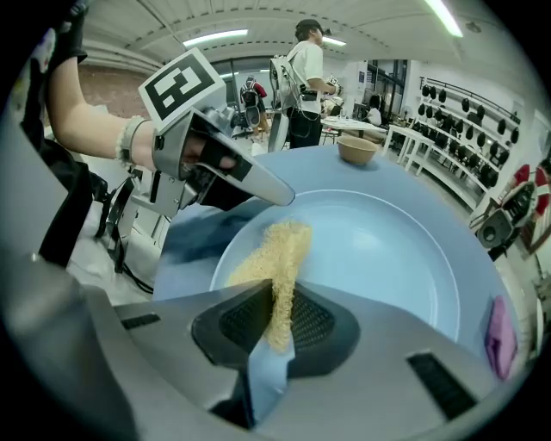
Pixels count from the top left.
Q: Determine whether the spot at (316, 231) is located at a distance greater than 0.1 metres from the camera.
A: Yes
Q: i need the depth for the spot at (216, 136)
Use metres.
A: Approximately 0.097 metres.
Q: Find the distance between the spot at (316, 231) and the spot at (334, 275). Use metres.
A: 0.058 metres
Q: For this image, determine the depth of the spot at (248, 172). Use metres.
A: Its depth is about 0.118 metres.
Q: What's the 3D distance the spot at (397, 241) to the spot at (182, 239) (metres)?
A: Around 0.305 metres, point to point.
Q: Checking: how far is the spot at (365, 248) from my camera right now (metres)?
A: That's 0.141 metres.
Q: what is distance of the spot at (334, 275) to the camera
Use metres.
A: Close to 0.125 metres.
